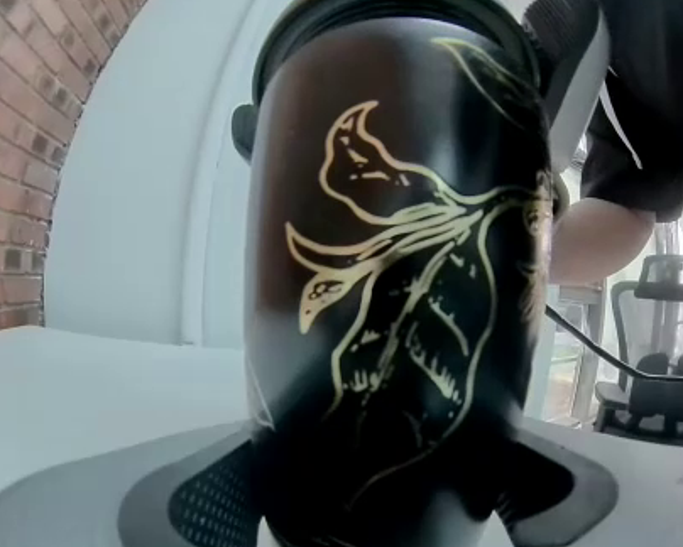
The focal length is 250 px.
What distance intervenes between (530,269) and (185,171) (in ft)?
1.973

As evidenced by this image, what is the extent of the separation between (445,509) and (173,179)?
0.627 meters

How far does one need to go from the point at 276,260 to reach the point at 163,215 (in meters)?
0.542

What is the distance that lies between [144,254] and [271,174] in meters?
0.545

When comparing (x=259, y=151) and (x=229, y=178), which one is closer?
(x=259, y=151)

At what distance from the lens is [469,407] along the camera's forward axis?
0.058m

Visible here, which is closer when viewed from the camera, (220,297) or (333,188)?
(333,188)

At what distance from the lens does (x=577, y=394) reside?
124.4 centimetres

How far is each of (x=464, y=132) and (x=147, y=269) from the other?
583 millimetres

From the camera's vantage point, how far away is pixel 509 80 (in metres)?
0.056

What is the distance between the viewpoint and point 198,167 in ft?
1.587

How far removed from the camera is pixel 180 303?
1.528ft

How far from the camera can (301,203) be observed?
0.213ft

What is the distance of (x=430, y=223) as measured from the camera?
5.8 cm

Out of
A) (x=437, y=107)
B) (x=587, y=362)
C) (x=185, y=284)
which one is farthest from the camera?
(x=587, y=362)

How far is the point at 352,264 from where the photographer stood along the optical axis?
0.061 metres

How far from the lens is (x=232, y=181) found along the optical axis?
1.657 feet

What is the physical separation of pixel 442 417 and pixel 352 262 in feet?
0.155

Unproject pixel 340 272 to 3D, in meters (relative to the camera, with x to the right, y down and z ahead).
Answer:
(0.000, 0.000, 0.062)

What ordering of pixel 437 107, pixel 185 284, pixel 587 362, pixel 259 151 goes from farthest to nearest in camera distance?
pixel 587 362 → pixel 185 284 → pixel 259 151 → pixel 437 107

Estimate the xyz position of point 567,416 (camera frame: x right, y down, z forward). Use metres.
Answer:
(1.618, 1.025, 1.256)

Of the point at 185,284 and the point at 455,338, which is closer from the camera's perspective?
the point at 455,338

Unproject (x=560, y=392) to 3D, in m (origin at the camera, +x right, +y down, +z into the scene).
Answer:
(1.472, 0.797, 1.246)
